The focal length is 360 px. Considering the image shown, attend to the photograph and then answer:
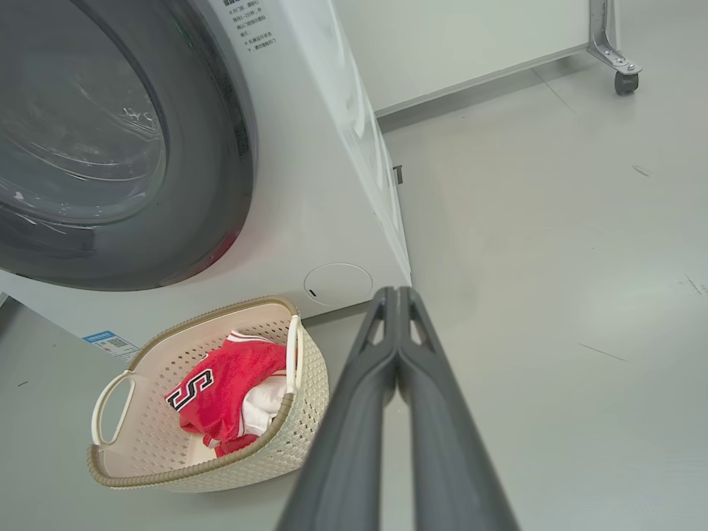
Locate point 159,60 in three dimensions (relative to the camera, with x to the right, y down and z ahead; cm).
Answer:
(-16.3, -17.2, 31.0)

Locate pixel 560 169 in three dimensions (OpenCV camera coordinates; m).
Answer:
(0.408, -0.191, 0.686)

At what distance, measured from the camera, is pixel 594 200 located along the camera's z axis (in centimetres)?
60.7

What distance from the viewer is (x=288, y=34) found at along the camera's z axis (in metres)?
0.318

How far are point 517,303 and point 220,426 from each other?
0.438 metres

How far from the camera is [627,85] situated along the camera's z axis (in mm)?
749

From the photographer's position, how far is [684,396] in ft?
1.222

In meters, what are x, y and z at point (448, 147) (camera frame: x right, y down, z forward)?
(0.231, -0.290, 0.871)

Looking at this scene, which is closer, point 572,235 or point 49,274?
point 49,274

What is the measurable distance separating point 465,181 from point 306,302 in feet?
1.420

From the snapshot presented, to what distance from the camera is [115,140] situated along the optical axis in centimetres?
43.8

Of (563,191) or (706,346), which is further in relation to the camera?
(563,191)

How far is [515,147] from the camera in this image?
0.781m

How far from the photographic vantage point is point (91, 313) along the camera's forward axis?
591 millimetres

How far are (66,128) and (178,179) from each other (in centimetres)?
16.3

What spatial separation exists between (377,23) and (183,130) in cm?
65.7

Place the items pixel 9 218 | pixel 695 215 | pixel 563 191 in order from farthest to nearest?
pixel 563 191, pixel 695 215, pixel 9 218

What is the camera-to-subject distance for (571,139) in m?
0.729

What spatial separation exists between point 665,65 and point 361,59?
2.389ft

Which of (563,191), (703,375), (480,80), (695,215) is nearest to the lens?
(703,375)

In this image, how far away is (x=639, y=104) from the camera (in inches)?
28.68

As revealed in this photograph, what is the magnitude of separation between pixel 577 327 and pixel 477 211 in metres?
0.298
